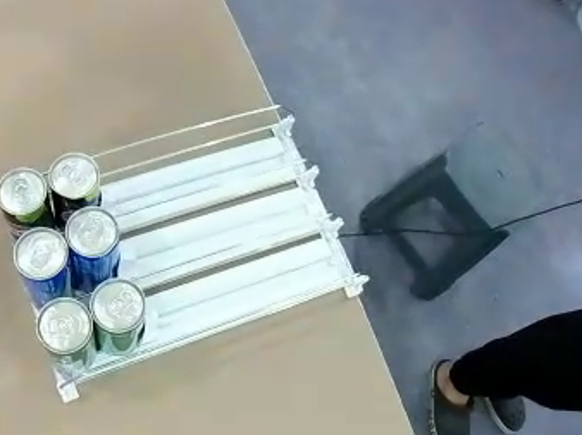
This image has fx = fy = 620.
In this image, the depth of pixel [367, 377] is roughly 0.72 m.
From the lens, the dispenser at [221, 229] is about 0.75 m away.
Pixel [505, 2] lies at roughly 2.43 m from the camera.
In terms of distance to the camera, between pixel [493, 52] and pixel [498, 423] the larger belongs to pixel [493, 52].
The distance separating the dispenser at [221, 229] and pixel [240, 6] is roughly 1.47 m.
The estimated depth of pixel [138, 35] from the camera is 0.83 m.
